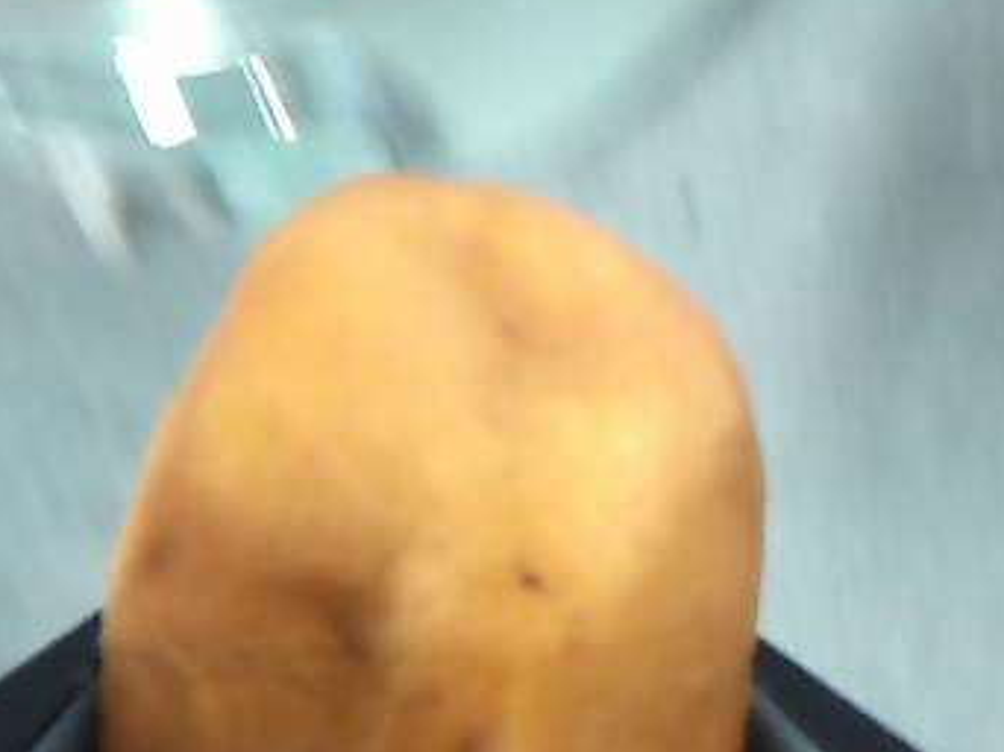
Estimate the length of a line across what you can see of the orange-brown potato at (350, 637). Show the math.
Physical size ~ 5.0 cm
Opposite edges: (103, 621), (750, 665)
Apparent size = sqrt((750 - 103)**2 + (665 - 621)**2) = 648 px
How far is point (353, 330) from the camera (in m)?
0.10
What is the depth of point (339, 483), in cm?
8.9
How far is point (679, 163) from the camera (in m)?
0.34
